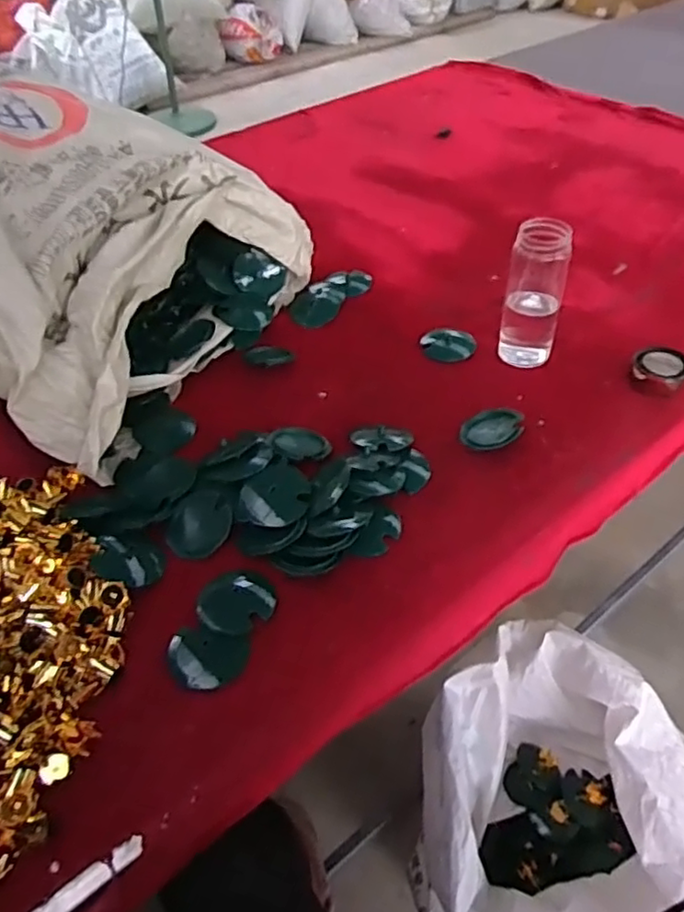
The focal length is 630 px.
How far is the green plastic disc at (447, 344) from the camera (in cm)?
91.6
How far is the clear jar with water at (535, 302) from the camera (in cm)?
81.7
